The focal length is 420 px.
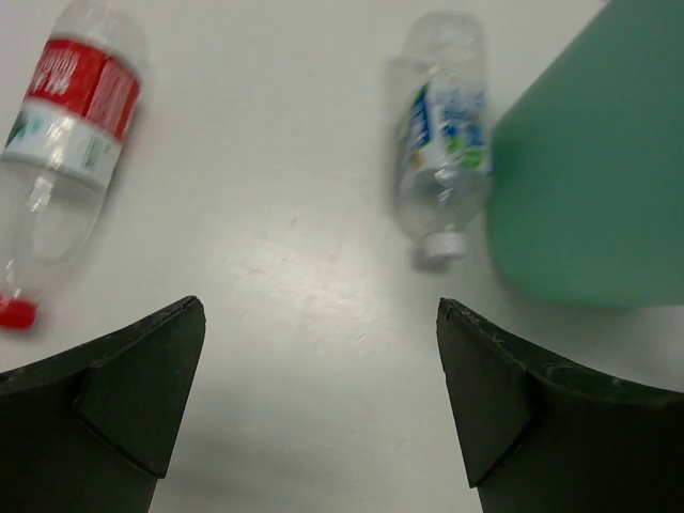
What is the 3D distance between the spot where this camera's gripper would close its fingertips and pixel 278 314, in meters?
0.177

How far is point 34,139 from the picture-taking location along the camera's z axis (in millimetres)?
255

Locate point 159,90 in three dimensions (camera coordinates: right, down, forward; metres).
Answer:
(-0.142, -0.139, 0.340)

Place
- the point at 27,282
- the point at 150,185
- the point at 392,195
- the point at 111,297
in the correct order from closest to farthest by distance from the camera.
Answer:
the point at 27,282 < the point at 111,297 < the point at 150,185 < the point at 392,195

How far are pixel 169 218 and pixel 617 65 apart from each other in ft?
1.009

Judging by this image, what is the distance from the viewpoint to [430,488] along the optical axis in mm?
314

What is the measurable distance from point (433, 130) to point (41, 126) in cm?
25.9

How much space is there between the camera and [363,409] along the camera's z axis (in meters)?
0.318

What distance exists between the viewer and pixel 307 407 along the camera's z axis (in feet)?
1.019

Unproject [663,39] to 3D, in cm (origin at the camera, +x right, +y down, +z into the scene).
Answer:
(16.1, -10.8, 20.3)

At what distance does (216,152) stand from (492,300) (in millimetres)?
260

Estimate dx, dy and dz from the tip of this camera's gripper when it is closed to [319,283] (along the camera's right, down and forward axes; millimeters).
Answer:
(-6, 1, 182)

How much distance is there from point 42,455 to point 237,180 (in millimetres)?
287

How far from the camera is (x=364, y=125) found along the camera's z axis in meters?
0.366

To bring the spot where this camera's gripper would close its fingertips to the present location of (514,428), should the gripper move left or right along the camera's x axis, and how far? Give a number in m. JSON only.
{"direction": "right", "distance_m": 0.042}

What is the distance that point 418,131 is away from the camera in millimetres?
314

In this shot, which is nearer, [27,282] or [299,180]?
[27,282]

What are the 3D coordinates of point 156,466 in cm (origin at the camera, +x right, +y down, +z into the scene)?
(-4.7, 5.5, 11.1)

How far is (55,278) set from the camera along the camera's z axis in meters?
0.293

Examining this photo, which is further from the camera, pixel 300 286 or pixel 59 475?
pixel 300 286

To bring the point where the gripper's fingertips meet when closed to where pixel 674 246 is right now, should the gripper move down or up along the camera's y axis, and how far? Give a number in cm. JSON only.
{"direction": "up", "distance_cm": 2.4}

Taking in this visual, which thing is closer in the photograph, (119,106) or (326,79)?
(119,106)

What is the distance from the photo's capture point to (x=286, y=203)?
0.340 metres

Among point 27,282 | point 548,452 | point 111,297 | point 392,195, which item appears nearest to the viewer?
point 548,452

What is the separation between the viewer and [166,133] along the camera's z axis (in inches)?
13.16

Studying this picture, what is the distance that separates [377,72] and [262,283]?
0.718 ft

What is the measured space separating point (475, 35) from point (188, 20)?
0.240 meters
